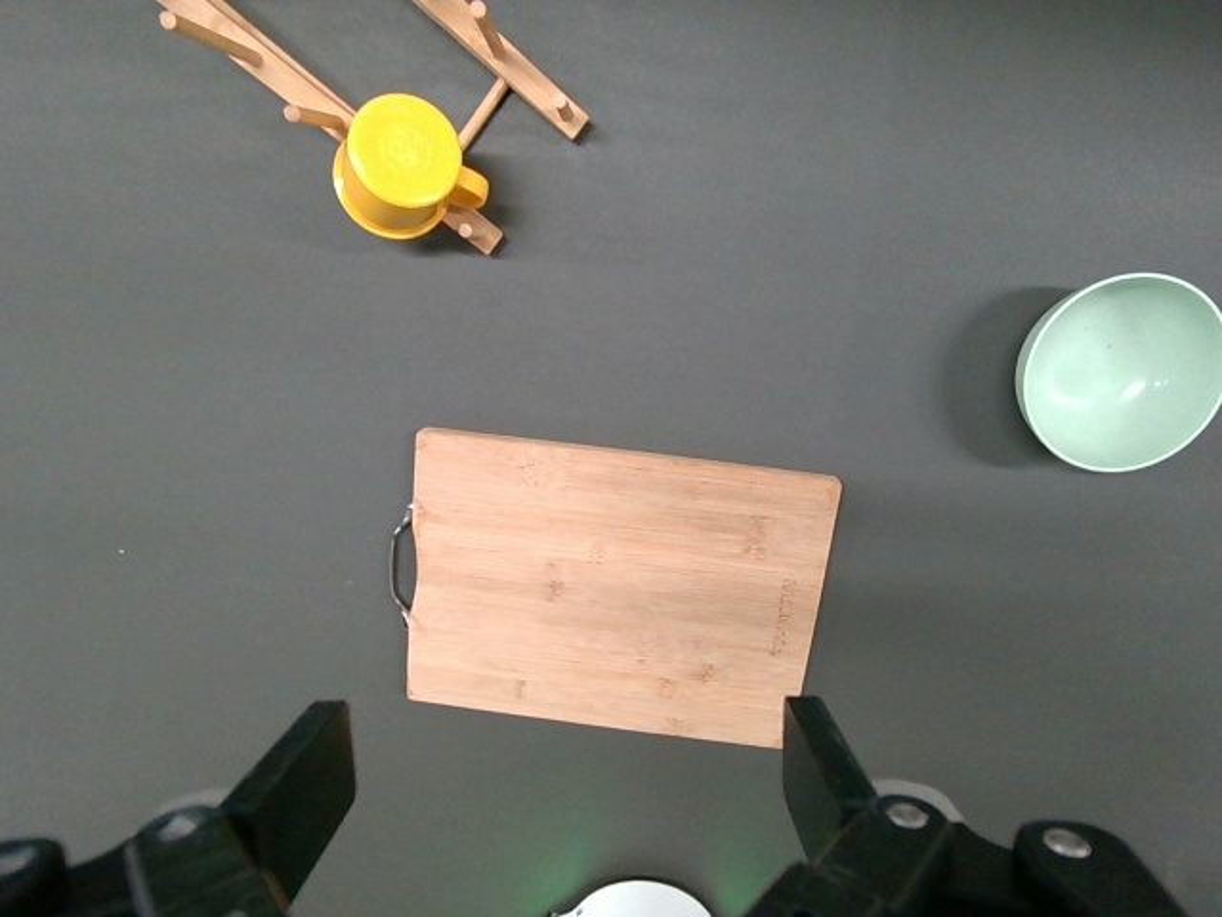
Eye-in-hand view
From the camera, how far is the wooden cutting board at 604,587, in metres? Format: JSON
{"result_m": 0.600}
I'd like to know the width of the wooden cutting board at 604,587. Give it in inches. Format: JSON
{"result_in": 12.9}
